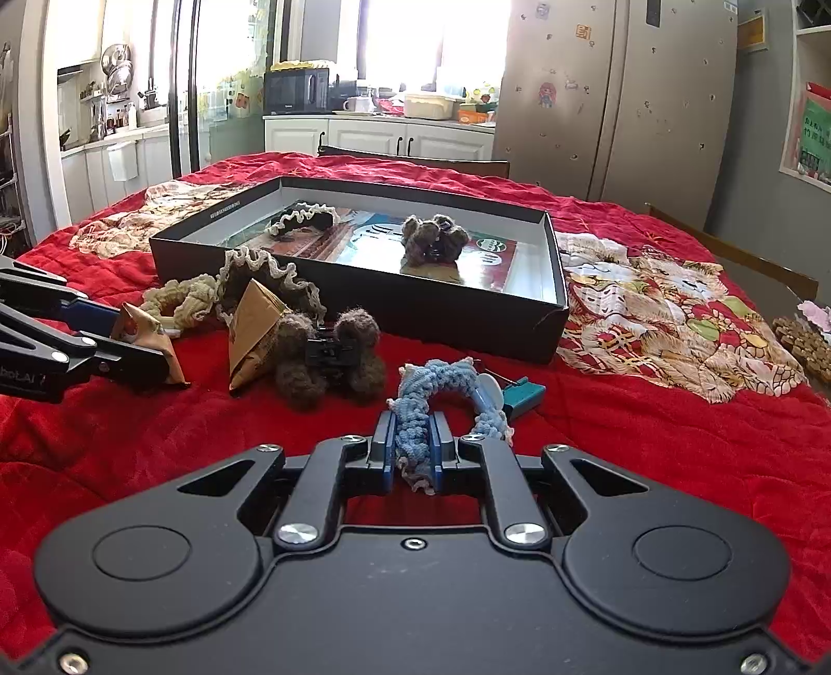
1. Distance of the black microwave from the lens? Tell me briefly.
1.818 m from the camera.
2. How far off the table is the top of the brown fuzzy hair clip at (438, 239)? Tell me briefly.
Its top is 0.035 m up.
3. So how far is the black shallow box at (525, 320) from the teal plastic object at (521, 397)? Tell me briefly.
The distance is about 0.048 m.
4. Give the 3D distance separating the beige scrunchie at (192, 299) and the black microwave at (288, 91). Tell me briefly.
Looks like 2.151 m.
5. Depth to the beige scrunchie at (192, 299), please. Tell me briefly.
Approximately 0.218 m.
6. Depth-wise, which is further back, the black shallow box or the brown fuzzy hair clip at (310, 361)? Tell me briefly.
The black shallow box lies farther out.
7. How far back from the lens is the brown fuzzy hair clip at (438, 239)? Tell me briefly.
0.317 m from the camera.
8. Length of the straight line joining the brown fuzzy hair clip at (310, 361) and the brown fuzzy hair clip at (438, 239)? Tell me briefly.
It's about 0.177 m.
